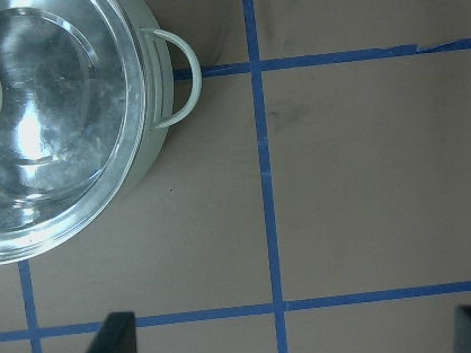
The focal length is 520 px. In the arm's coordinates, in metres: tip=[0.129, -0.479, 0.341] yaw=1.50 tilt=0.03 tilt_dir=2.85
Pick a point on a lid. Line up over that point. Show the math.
Lid: at (14, 80)
Going straight down, the gripper lands at: (264, 165)
Gap right in the image: about -0.177 m
Gap up in the image: about 0.081 m
Image right, in the arm's axes = (cos(yaw), sin(yaw)) = (cos(1.50), sin(1.50)) = (0.071, 0.997)
Image up, in the arm's axes = (-sin(yaw), cos(yaw)) = (-0.997, 0.071)
Move = gap right * image right + gap up * image up = -0.177 * (0.071, 0.997) + 0.081 * (-0.997, 0.071) = (-0.093, -0.171) m
Target = tip + move = (0.129, -0.479) + (-0.093, -0.171) = (0.036, -0.650) m
Length of the move = sqrt((-0.093)^2 + (-0.171)^2) = 0.195 m
Already lined up (within 0.02 m)? 0.195 >= 0.02, so no
